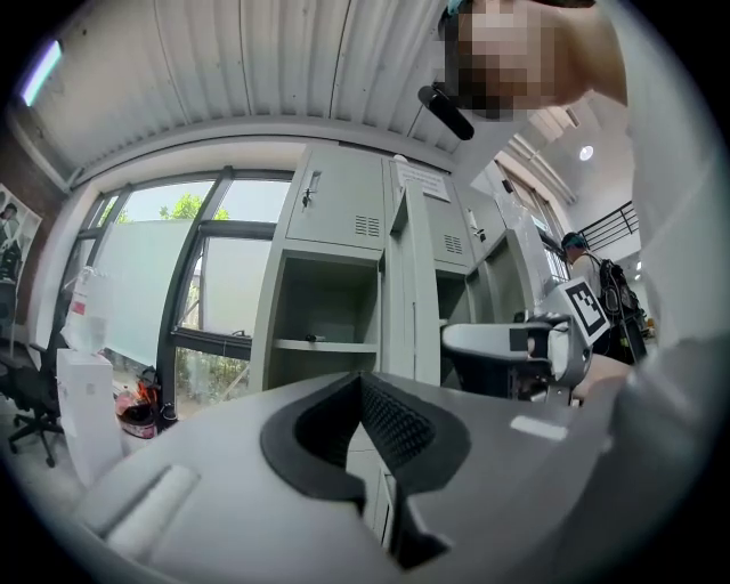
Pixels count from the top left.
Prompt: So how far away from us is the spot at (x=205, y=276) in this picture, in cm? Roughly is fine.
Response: 108

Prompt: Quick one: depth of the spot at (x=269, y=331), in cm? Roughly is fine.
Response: 34

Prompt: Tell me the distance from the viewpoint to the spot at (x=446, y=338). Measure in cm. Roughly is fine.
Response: 14

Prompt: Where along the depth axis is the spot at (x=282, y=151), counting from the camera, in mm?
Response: 1158

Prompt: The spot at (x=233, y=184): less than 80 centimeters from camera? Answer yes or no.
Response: No

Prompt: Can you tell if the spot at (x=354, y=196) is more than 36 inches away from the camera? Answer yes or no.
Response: No

